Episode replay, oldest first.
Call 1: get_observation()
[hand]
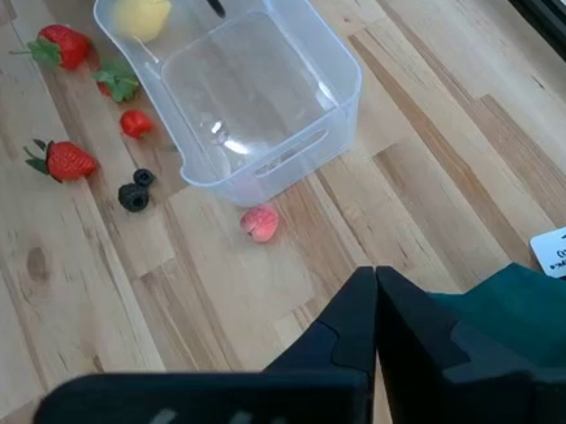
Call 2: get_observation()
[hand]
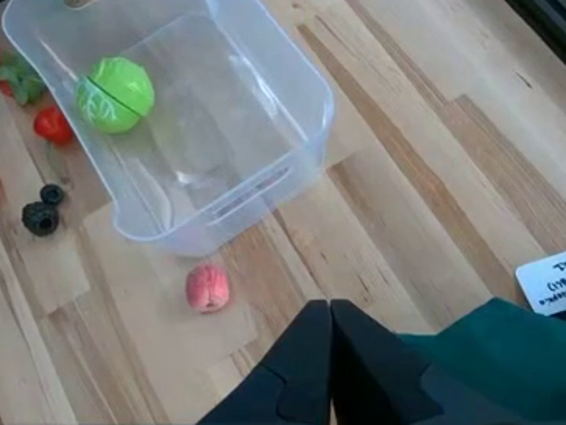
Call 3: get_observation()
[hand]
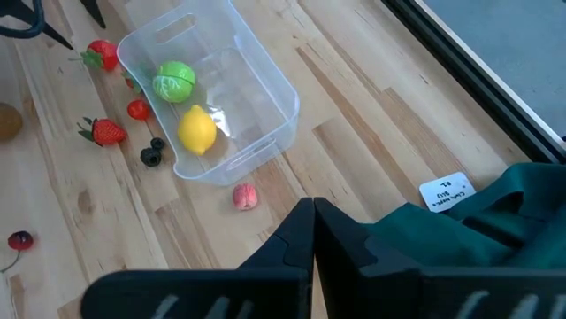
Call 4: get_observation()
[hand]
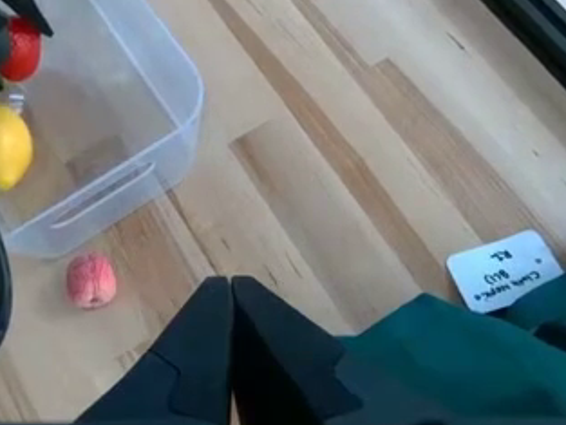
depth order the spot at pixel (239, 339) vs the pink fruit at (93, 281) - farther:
pink fruit at (93, 281)
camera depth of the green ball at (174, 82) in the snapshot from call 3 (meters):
0.36
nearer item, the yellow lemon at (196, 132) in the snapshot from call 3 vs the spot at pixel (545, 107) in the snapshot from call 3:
yellow lemon at (196, 132) in the snapshot from call 3
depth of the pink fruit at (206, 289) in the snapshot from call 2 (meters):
0.33
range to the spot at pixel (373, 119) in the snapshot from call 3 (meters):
0.36
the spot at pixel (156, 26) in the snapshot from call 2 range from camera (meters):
0.42
